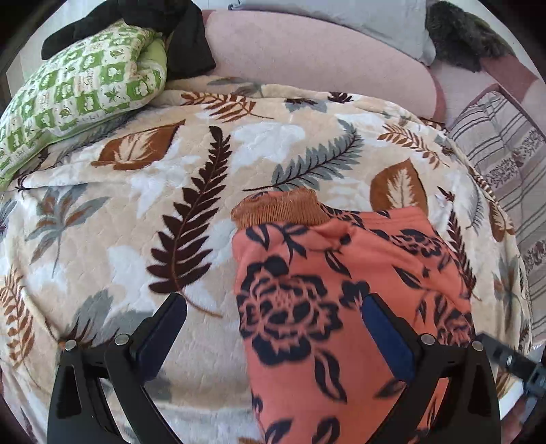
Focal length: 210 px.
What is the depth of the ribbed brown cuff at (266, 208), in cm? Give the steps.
Physical span ≈ 7.0 cm
Edge pixels: (231, 211), (321, 205)
Span in the image = sqrt((321 - 231)^2 + (211 - 205)^2) = 90 px
Distance from the camera = focal length * physical span / span in the image = 210 * 7.0 / 90 = 16.3 cm
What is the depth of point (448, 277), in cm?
14.5
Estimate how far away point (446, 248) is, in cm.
15.9
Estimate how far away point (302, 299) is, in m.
0.12
